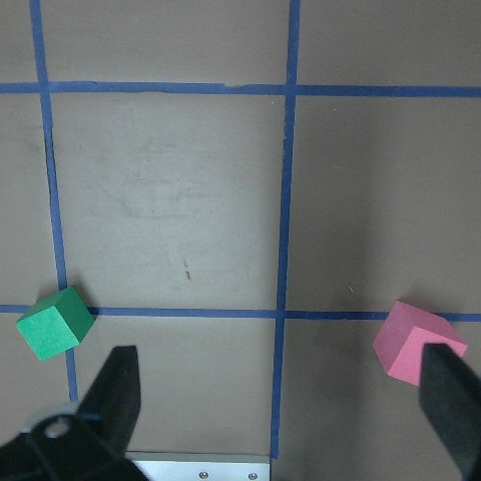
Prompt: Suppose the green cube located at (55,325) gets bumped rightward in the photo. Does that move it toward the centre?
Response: yes

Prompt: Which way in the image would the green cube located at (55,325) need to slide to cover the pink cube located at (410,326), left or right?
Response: right

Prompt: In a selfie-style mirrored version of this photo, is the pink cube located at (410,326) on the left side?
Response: yes

